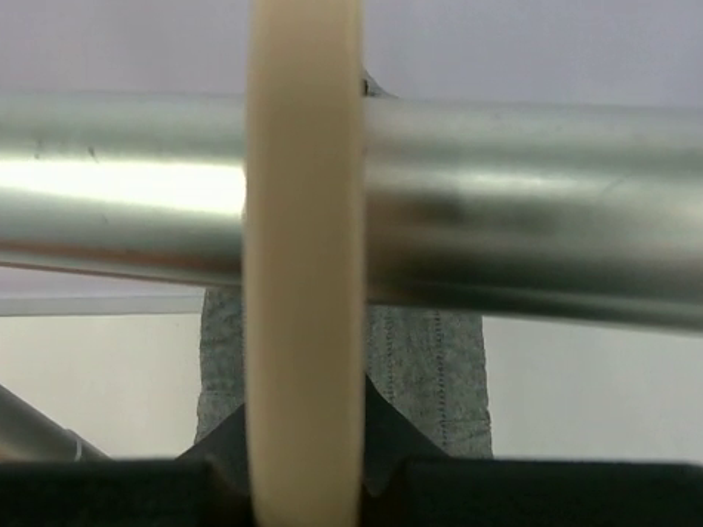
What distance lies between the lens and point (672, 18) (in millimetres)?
360

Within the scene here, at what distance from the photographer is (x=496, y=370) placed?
553 millimetres

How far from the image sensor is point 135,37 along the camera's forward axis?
36.7 cm

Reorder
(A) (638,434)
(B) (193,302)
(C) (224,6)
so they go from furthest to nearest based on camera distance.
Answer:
(B) (193,302)
(A) (638,434)
(C) (224,6)

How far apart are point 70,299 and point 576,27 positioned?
0.558 meters

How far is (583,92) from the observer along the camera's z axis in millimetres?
405

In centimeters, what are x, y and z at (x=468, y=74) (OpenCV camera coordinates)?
(7.7, -12.5, 39.3)

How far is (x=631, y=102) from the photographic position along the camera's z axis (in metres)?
0.411

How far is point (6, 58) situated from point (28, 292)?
329 millimetres

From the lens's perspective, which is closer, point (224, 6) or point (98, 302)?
point (224, 6)

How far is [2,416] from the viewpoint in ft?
0.573

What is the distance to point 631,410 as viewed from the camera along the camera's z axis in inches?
20.56

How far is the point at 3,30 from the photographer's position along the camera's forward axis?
0.362 meters

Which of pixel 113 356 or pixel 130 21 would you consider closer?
pixel 130 21

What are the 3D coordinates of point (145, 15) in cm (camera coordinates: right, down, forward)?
(-12.7, -15.3, 35.5)

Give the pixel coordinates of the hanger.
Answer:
(307, 221)

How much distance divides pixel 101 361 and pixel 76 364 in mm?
27
